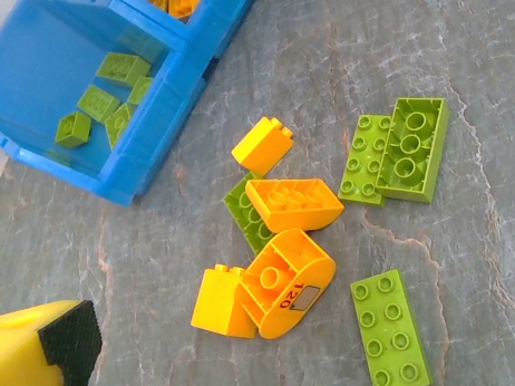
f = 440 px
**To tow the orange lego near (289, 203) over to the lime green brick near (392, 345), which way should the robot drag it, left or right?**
Right.

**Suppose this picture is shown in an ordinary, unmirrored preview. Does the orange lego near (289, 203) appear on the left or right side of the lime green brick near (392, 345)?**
Left.

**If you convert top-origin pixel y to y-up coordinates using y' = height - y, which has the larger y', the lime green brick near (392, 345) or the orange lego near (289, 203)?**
The orange lego.

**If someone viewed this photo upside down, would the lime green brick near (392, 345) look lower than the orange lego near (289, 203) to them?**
No.

